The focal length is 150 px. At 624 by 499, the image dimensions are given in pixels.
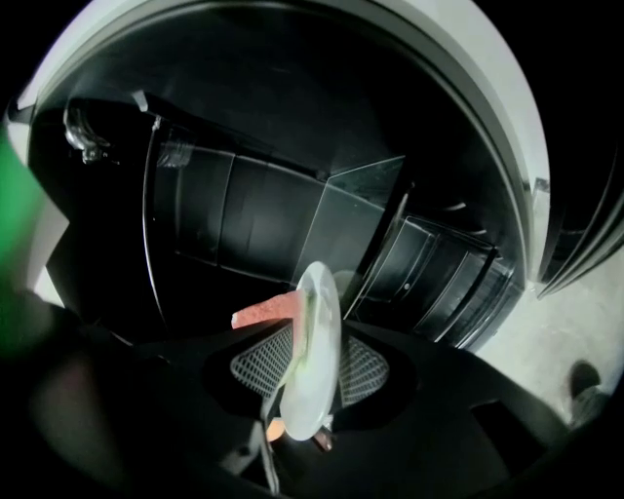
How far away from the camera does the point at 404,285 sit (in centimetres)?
46.6

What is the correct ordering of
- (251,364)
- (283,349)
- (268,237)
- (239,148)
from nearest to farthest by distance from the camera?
(251,364) → (283,349) → (239,148) → (268,237)

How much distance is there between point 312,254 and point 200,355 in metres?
0.326

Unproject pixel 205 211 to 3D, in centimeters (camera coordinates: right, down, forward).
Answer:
(-24.6, -7.9, 29.1)

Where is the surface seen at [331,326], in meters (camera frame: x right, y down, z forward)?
(0.013, 0.053, 0.091)

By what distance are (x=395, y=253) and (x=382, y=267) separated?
58 millimetres

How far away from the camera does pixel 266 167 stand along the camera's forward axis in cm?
27.6

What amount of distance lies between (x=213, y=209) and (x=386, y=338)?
0.373 m

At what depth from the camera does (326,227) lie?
0.346 metres

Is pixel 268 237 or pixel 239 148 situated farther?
pixel 268 237

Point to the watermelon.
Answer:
(264, 313)

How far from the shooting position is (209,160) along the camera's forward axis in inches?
9.78

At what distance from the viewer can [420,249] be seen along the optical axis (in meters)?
0.423

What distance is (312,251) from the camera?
1.195 ft

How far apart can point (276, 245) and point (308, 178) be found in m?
0.171

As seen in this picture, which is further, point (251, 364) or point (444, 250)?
point (444, 250)

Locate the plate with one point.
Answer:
(317, 332)

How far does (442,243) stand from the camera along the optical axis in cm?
37.4

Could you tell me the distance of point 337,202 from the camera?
324mm
